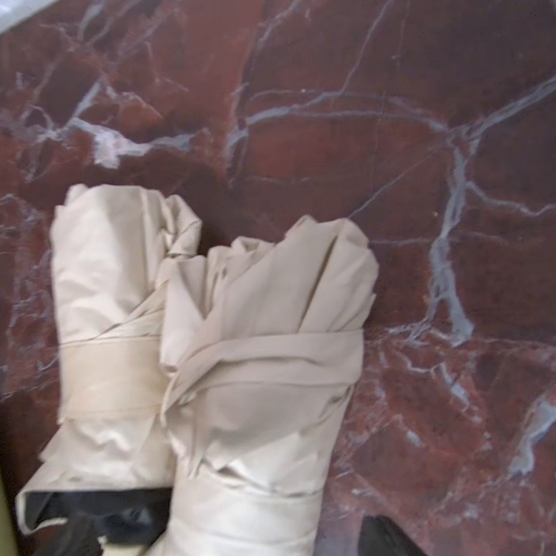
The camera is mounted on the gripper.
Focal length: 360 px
[request] In the image from the wrist camera, what shift lines the gripper up on the cream fabric umbrella at 262,351? Answer in a sentence.
[reply] The end effector points straight at the cream fabric umbrella at 262,351 after shifting 10 millimeters right and 29 millimeters up.
[request] In the approach direction, what's the distance between the fingertips and the cream fabric umbrella at 262,351? Answer in a sentence.
[reply] Depth-wise, along the approach, the cream fabric umbrella at 262,351 lies in front of the fingers by 37 millimeters.
